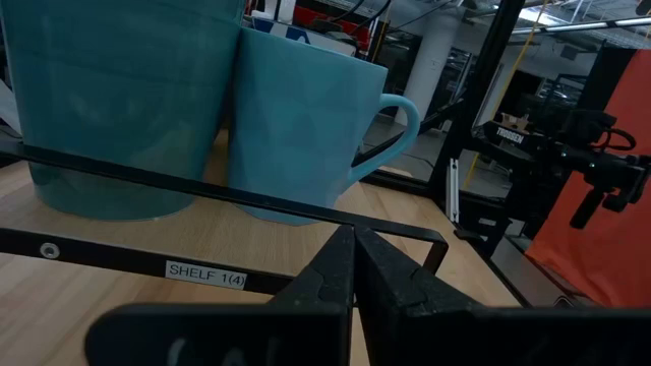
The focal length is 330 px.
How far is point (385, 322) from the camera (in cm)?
7.3
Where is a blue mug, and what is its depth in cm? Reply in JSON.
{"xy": [310, 100], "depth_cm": 16.4}
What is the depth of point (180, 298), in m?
0.294
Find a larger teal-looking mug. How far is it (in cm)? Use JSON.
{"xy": [120, 62], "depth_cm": 13.0}
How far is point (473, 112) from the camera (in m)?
0.754
